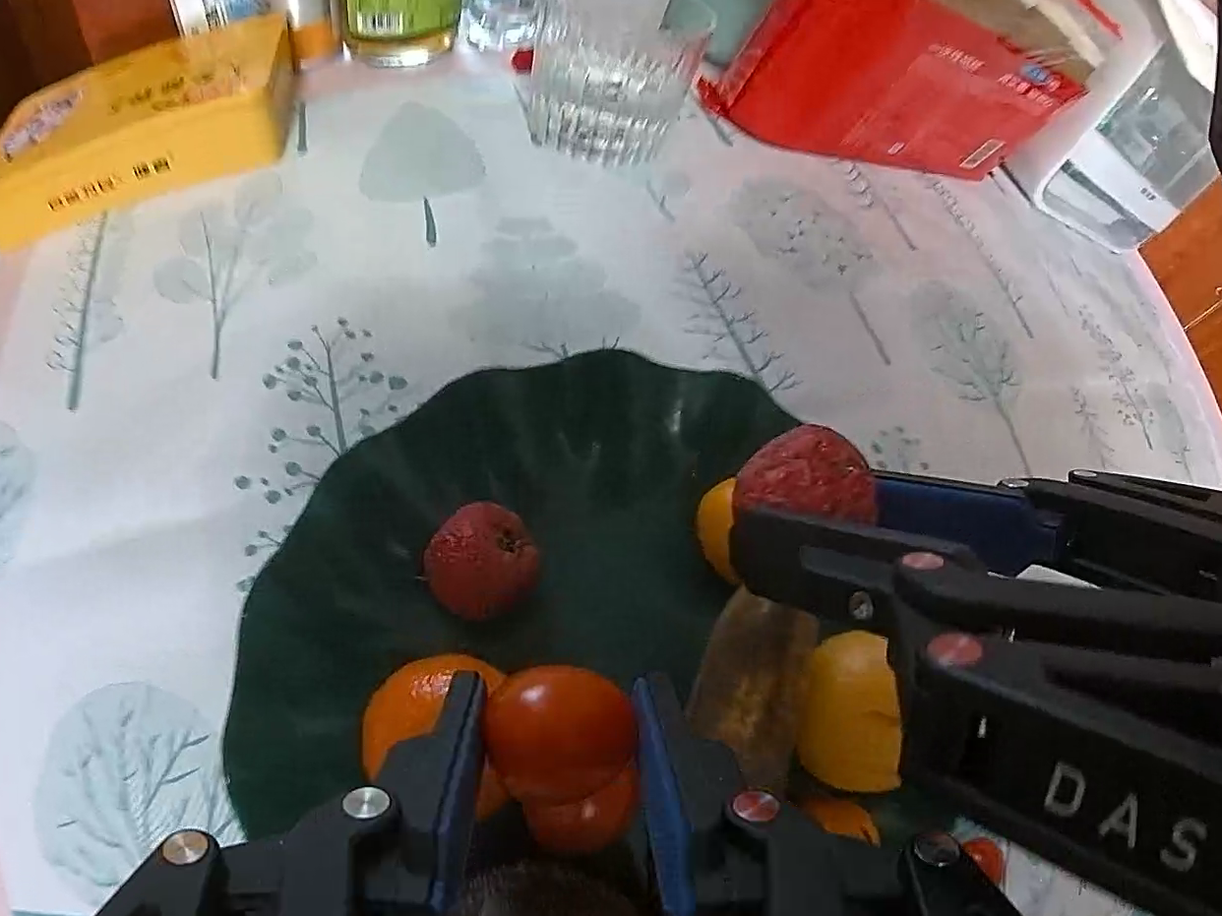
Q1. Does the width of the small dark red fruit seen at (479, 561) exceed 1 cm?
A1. Yes.

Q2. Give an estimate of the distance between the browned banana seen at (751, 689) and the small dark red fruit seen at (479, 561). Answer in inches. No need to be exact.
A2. Close to 3 in.

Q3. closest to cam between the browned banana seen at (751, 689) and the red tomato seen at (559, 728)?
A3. Should be the red tomato.

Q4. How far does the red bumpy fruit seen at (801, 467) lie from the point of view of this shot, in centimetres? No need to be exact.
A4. 12 cm.

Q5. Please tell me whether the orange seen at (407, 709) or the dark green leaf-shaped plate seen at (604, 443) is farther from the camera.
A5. The more distant is the dark green leaf-shaped plate.

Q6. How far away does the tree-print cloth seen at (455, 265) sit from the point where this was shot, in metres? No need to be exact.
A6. It's 0.23 m away.

